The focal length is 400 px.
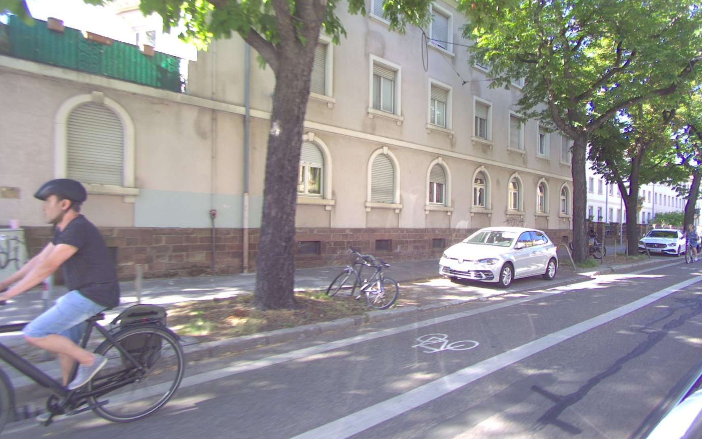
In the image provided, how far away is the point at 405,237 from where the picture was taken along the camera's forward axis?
562 inches

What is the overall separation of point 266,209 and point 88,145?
487 centimetres

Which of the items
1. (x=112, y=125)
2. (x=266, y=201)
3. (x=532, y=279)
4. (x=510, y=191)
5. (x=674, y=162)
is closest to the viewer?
(x=266, y=201)

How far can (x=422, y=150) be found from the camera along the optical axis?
14.9m

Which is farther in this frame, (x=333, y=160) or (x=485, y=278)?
(x=333, y=160)

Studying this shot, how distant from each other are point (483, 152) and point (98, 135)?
570 inches

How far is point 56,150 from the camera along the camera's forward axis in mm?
7878

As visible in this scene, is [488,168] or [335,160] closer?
[335,160]

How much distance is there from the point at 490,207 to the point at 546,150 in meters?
6.96

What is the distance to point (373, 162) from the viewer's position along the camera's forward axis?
1337 centimetres

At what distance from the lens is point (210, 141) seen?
9806mm

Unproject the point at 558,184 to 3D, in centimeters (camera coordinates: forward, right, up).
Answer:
(2260, 1185, 192)

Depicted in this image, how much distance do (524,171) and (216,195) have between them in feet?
51.5

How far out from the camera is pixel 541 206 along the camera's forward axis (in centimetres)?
2159

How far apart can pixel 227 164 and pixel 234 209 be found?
110cm

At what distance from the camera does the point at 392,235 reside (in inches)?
546

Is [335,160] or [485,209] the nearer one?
[335,160]

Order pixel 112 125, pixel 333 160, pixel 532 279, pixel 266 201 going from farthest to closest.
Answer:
pixel 333 160, pixel 532 279, pixel 112 125, pixel 266 201

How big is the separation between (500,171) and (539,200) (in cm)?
404

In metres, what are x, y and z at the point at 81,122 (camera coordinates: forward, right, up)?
(8.26, -5.52, 1.91)

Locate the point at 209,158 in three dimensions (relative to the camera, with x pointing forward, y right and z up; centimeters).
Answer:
(980, -346, 144)

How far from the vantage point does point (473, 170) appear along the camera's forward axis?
56.0 ft

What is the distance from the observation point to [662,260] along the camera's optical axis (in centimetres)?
1769
